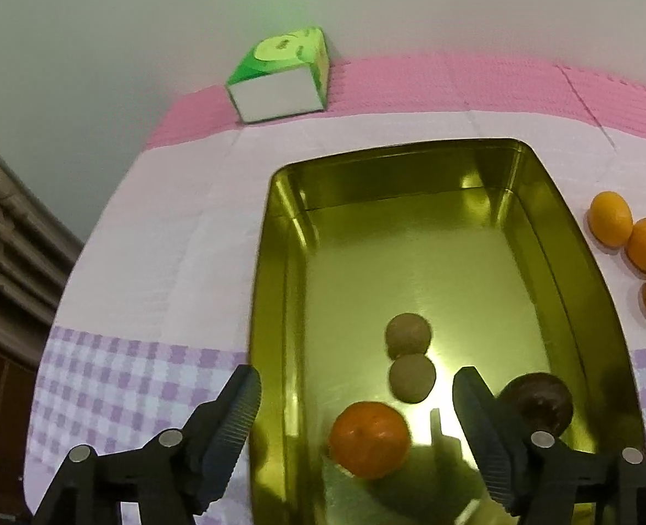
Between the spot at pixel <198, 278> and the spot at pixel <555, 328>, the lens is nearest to the spot at pixel <555, 328>.
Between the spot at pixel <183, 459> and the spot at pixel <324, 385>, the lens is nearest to the spot at pixel <183, 459>.
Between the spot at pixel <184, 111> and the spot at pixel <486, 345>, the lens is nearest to the spot at pixel <486, 345>.
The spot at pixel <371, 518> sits 13.1cm from the camera.
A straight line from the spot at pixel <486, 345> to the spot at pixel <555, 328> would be 4.6cm long.
